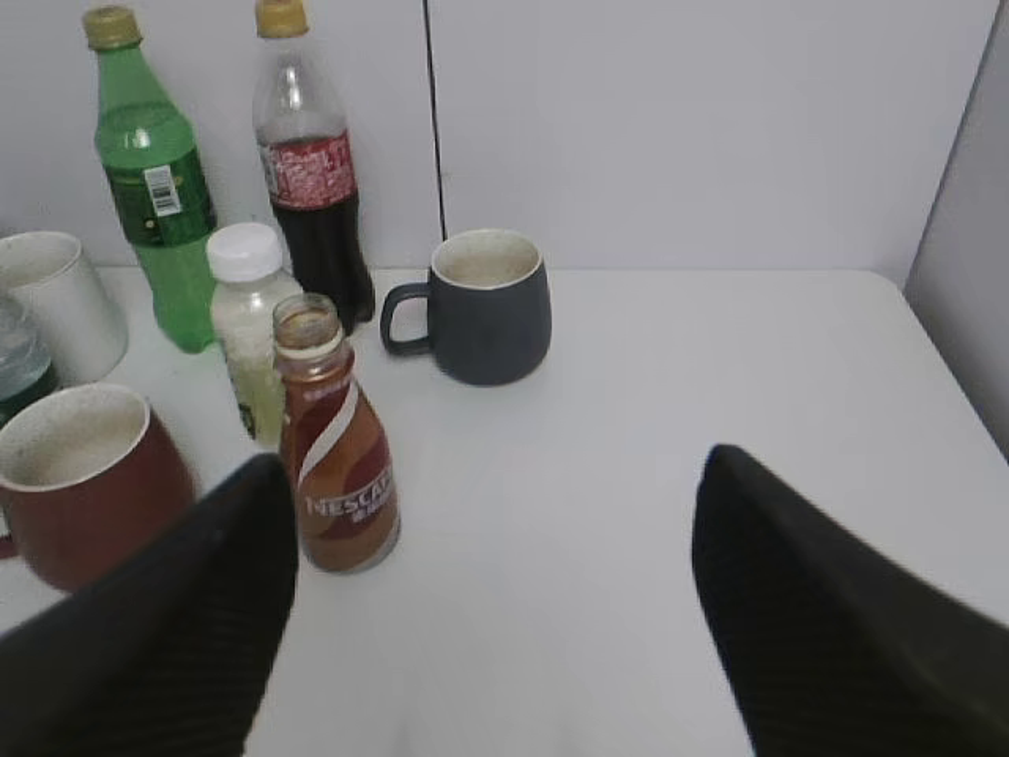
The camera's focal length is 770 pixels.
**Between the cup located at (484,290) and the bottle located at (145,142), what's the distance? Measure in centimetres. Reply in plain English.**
Somewhere around 23.1 centimeters.

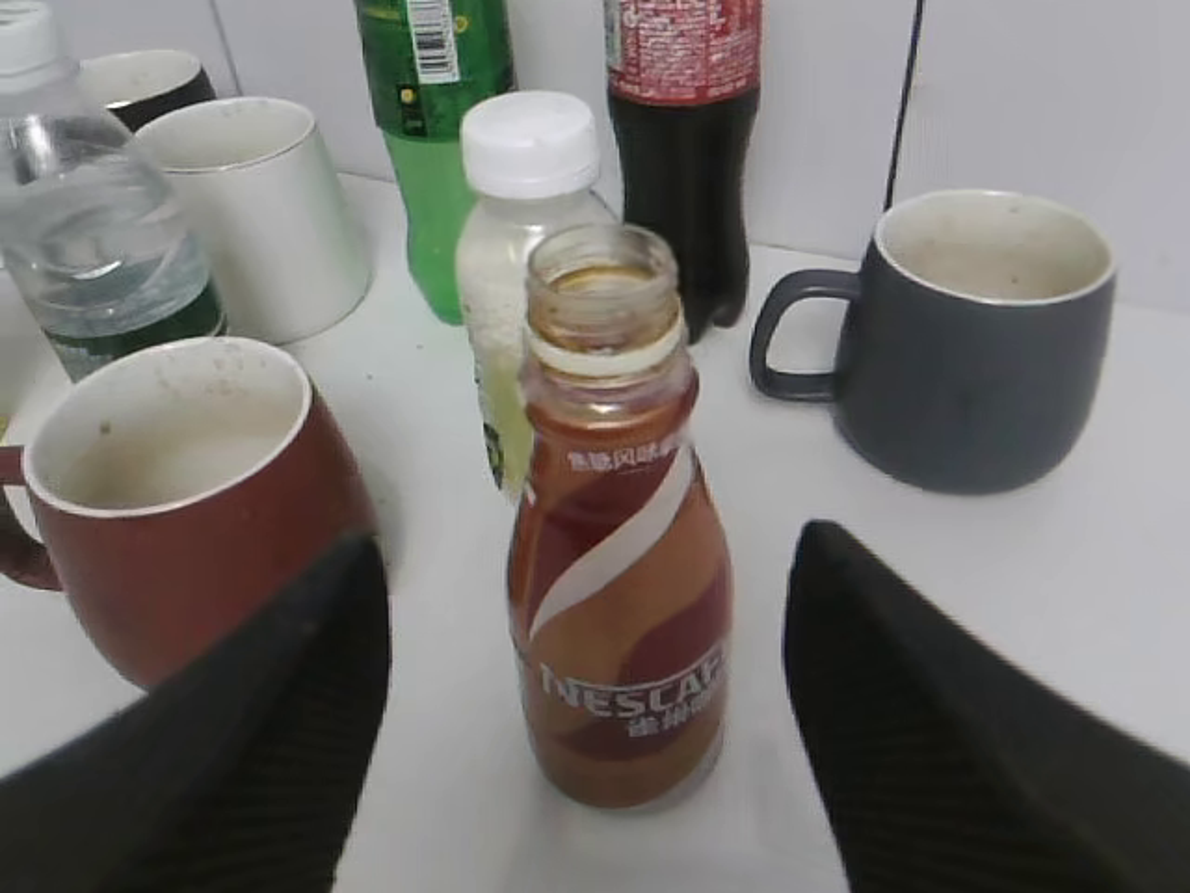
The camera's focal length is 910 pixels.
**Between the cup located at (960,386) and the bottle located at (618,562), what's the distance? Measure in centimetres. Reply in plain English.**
Somewhere around 15.9 centimeters.

